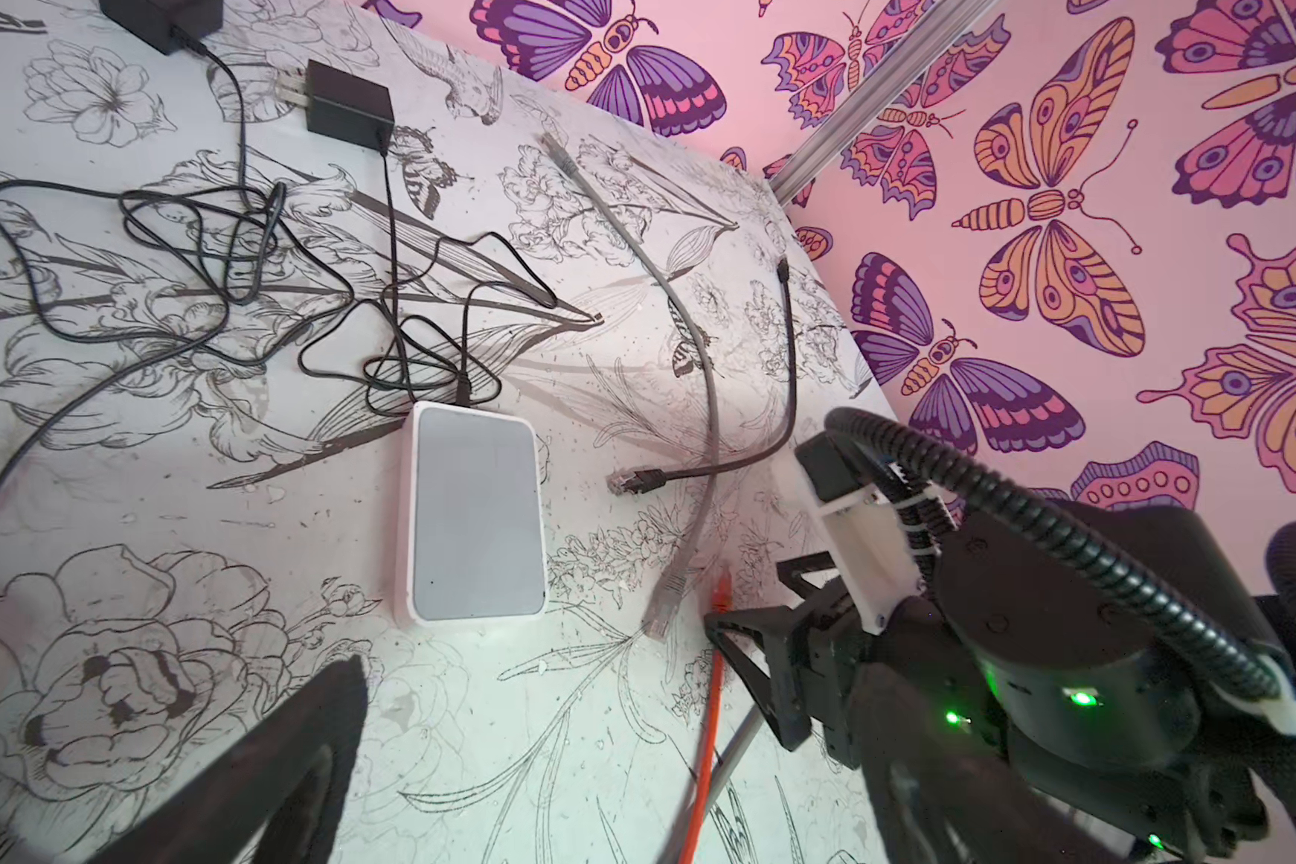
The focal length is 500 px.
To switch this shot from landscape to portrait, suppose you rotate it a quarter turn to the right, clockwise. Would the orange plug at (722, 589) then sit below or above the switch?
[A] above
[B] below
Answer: B
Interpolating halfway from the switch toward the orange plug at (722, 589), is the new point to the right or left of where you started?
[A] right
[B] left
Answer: A
